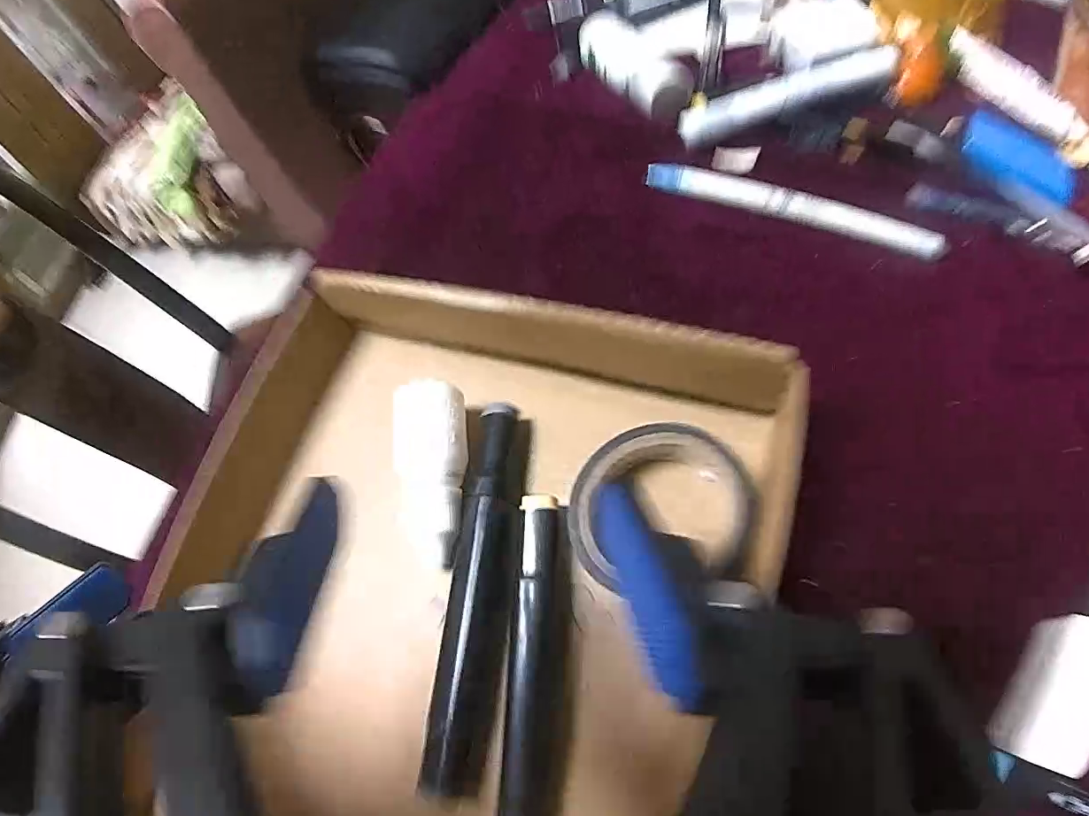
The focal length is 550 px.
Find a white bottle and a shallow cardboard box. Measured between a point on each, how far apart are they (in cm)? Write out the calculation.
White bottle: at (430, 465), depth ≈ 18.9 cm
Shallow cardboard box: at (550, 315), depth ≈ 18.6 cm
Gap in the image plane ≈ 6.7 cm
Depth gap = 18.9 - 18.6 = 0.3 cm
Distance = √(gap in the image plane² + depth gap²) = √(6.7² + 0.3²) = 6.7 cm
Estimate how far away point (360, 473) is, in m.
0.222
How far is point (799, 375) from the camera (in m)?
0.142
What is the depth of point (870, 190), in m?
0.194
